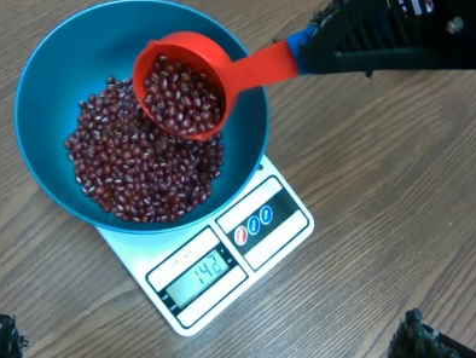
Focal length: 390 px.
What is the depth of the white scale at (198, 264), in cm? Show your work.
Physical size: about 15.1 cm
Opposite edges: (140, 286), (283, 178)
Apparent size = sqrt((283 - 140)^2 + (286 - 178)^2) = 179 px
Distance from the camera = focal length * physical size / apparent size = 390 * 15.1 / 179 = 32.9 cm
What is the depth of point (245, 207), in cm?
33.5
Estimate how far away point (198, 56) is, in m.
0.21
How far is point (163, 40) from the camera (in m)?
0.22
